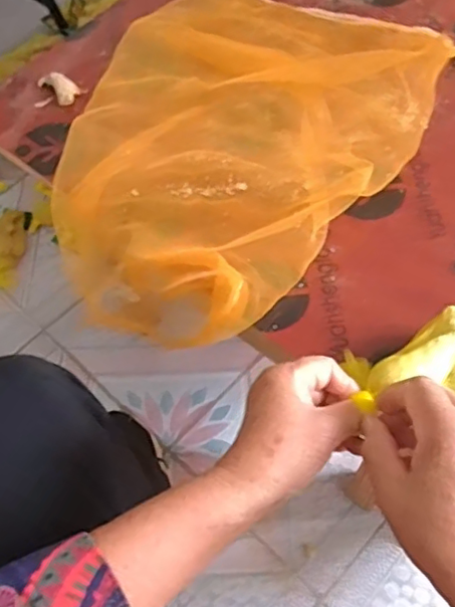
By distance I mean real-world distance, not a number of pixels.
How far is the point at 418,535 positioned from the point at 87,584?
7.01 inches

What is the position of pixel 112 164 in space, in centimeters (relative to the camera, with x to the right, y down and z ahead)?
(-10.7, -13.0, 57.0)

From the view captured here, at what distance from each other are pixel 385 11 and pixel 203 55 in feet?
0.737

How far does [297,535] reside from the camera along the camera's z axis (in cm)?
86.1

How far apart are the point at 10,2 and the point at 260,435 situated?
5.682 ft

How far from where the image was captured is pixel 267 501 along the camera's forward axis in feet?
1.163

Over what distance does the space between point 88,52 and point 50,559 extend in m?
0.550

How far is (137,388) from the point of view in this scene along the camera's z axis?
102.2 cm

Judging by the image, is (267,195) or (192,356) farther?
(192,356)

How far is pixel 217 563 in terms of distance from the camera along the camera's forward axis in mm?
842

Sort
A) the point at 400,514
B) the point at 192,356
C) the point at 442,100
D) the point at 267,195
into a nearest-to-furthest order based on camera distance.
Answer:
the point at 400,514 < the point at 267,195 < the point at 442,100 < the point at 192,356

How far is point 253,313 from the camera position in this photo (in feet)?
1.632

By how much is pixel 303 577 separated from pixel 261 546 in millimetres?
70

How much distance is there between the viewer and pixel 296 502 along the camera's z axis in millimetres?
879

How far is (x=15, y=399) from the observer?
19.69 inches

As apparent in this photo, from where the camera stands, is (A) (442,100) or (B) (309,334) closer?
(B) (309,334)

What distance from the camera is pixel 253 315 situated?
1.632 feet

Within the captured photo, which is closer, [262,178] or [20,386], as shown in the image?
[20,386]

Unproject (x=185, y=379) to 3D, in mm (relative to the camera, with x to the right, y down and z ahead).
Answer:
(-70, 125, 1007)

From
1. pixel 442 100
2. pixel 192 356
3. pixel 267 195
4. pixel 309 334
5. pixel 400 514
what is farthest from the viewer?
pixel 192 356

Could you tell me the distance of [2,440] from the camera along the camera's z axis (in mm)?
488

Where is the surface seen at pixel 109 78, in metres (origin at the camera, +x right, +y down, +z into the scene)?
(-0.120, -0.228, 0.624)

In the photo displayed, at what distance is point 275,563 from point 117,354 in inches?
16.65
